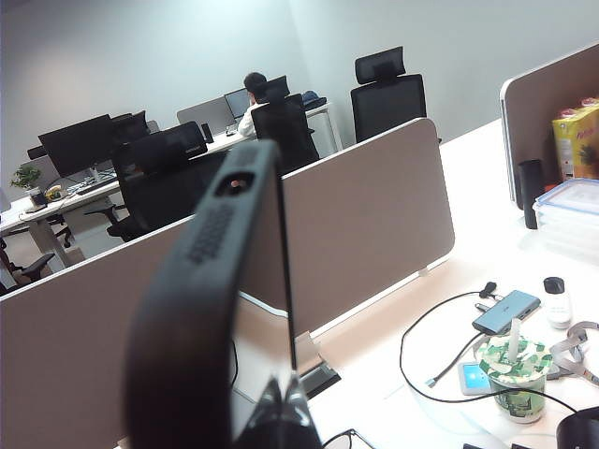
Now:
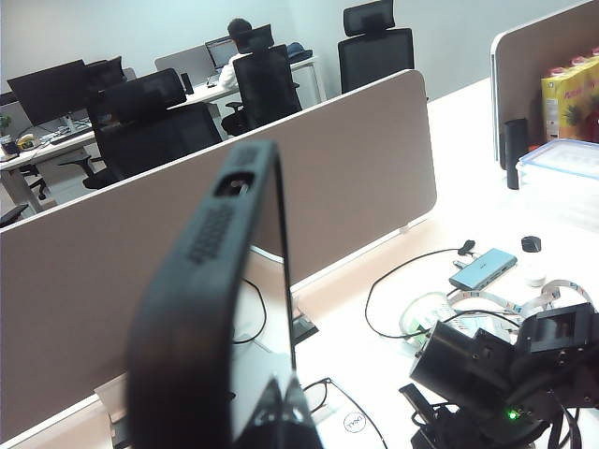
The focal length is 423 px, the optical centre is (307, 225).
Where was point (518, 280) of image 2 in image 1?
[543, 322]
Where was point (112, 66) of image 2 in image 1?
[137, 120]
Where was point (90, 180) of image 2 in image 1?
[114, 227]
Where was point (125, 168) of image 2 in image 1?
[150, 219]
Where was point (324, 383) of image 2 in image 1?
[348, 434]
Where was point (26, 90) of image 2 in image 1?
[55, 144]
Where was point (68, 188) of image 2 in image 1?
[93, 236]
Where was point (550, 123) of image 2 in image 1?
[565, 163]
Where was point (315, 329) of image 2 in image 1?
[337, 377]
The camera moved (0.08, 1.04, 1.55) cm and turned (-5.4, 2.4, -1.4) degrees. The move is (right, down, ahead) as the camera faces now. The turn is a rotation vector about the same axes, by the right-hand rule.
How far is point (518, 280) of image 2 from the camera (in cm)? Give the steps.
In image 1: (543, 322)
Lens distortion: small
Without the rotation = (543, 322) rotated by (5.4, -2.4, 1.4) degrees = (515, 284)
Parallax in y = 284 - 280 = 4 px, too small to triangulate
Depth ≈ 76.0 cm
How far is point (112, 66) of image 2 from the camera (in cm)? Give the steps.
In image 1: (137, 120)
Lens distortion: small
Without the rotation = (137, 120) rotated by (5.4, -2.4, 1.4) degrees = (114, 70)
Parallax in y = 70 - 66 = 4 px, too small to triangulate
Depth ≈ 288.2 cm
